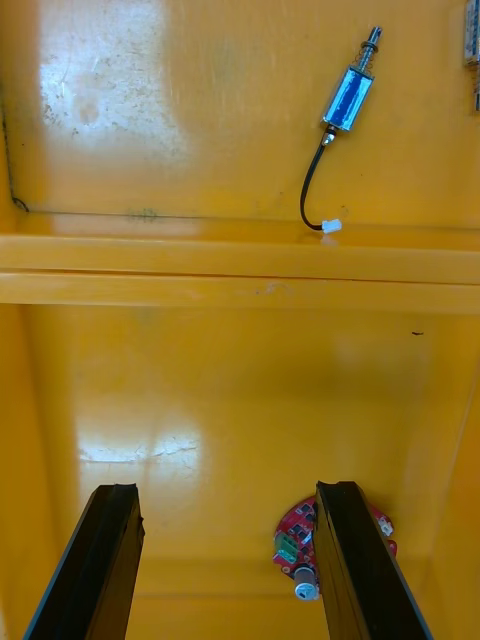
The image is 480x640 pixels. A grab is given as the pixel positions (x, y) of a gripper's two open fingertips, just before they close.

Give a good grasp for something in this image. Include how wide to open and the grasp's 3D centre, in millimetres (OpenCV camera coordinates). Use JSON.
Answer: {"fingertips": [[325, 63], [383, 98]], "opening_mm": 37, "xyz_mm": [67, -123, 209]}

